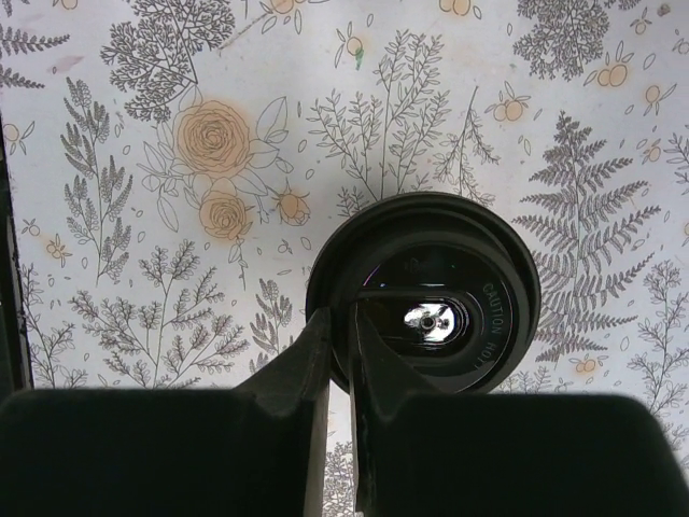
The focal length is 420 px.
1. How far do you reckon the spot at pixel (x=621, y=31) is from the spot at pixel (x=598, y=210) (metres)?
0.096 metres
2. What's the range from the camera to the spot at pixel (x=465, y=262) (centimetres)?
14.5 centimetres
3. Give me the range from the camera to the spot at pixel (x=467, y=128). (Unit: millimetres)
233 millimetres
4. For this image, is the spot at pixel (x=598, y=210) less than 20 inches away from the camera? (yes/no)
yes
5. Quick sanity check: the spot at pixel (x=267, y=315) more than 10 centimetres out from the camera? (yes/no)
yes
